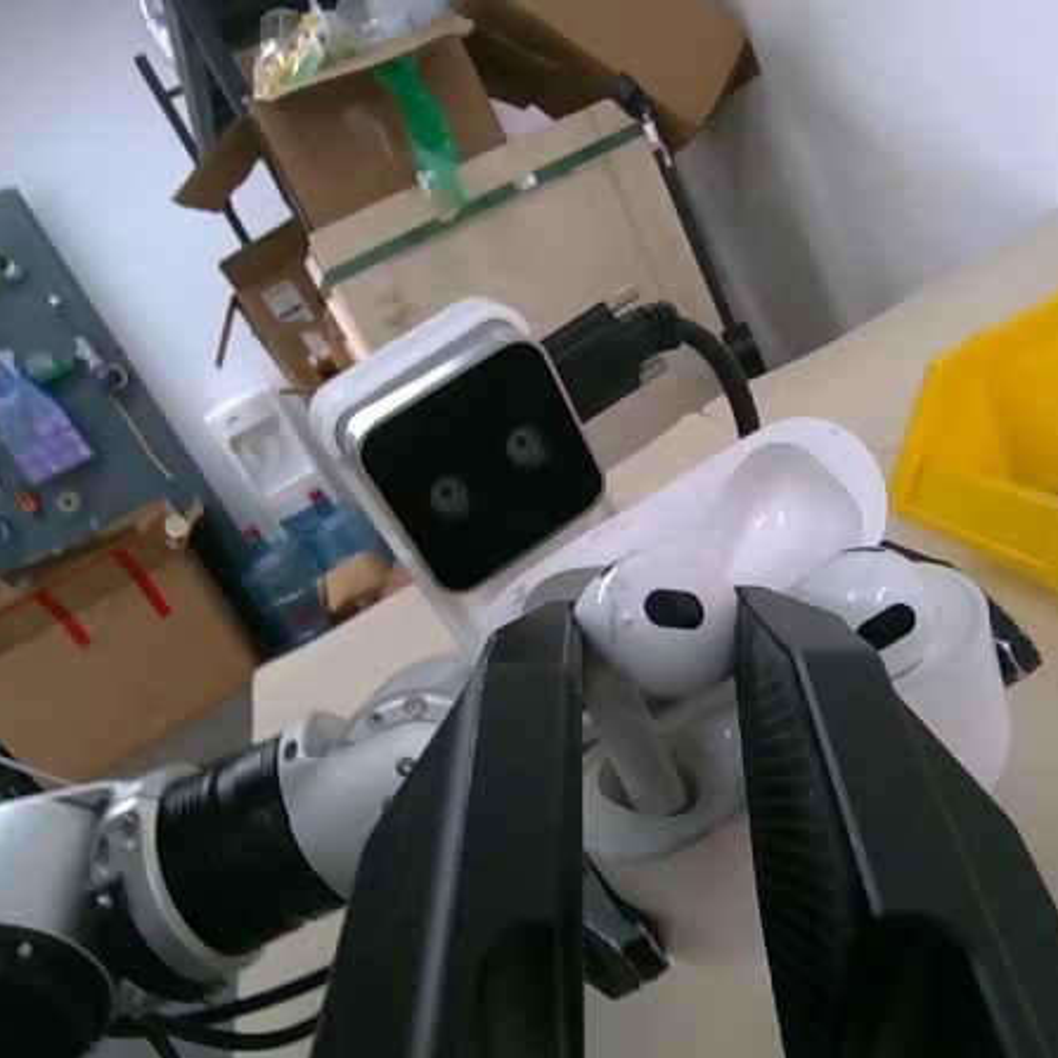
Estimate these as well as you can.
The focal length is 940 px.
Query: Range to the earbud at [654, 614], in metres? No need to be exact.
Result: Approx. 0.09 metres
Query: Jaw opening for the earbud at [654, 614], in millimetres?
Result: Approx. 16 millimetres
